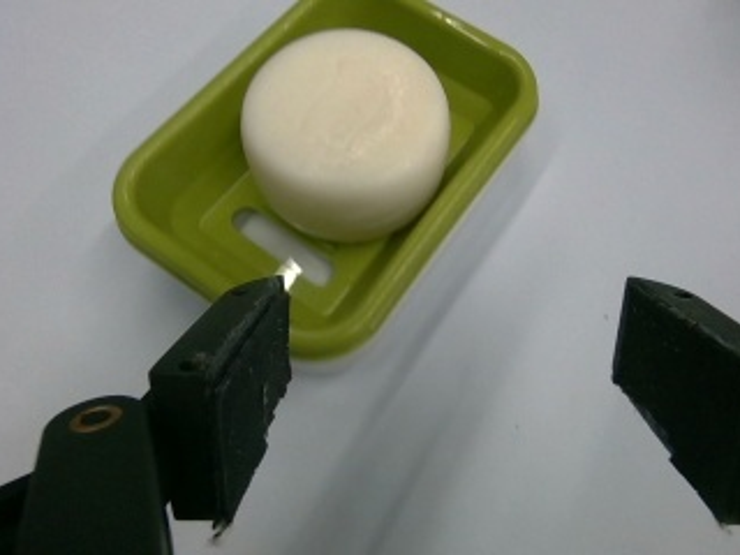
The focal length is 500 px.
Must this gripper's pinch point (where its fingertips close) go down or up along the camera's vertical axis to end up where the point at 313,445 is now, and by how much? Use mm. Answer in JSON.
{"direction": "down", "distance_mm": 46}

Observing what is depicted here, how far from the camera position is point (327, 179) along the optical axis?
0.149 metres

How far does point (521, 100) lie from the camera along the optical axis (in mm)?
168

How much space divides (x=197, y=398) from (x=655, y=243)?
183 millimetres

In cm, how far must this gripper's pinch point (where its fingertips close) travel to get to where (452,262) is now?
7.6

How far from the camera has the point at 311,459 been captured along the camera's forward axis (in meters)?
0.161

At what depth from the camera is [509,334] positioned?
177 millimetres

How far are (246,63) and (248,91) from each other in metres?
0.020

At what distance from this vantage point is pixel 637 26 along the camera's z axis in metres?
0.228

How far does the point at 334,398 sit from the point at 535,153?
0.417 feet

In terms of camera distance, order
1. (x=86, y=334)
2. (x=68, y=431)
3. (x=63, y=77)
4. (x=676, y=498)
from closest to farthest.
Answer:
(x=68, y=431)
(x=676, y=498)
(x=86, y=334)
(x=63, y=77)

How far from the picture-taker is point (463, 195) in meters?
0.155

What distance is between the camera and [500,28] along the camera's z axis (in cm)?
22.8

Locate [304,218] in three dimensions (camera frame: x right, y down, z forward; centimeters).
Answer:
(-2.0, -1.9, 16.1)

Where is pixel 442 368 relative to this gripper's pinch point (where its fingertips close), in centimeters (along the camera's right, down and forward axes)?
(0.7, 2.4, 5.9)

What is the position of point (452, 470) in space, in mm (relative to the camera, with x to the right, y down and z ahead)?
(27, 62, 159)

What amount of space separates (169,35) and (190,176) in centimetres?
9.3

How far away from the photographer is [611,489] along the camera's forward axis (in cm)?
15.7

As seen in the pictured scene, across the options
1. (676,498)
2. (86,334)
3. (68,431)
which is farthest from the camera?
(86,334)

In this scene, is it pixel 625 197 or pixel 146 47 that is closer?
pixel 625 197

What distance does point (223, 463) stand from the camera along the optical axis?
0.229 feet

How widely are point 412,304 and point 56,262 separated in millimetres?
128

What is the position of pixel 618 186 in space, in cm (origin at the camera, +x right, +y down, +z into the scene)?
(10.2, -3.7, 19.8)

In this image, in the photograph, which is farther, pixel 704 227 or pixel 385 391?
pixel 704 227

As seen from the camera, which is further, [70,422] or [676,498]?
[676,498]

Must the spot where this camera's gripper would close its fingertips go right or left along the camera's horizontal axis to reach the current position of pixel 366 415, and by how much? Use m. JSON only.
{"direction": "left", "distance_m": 0.019}

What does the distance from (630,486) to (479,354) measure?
0.065 metres
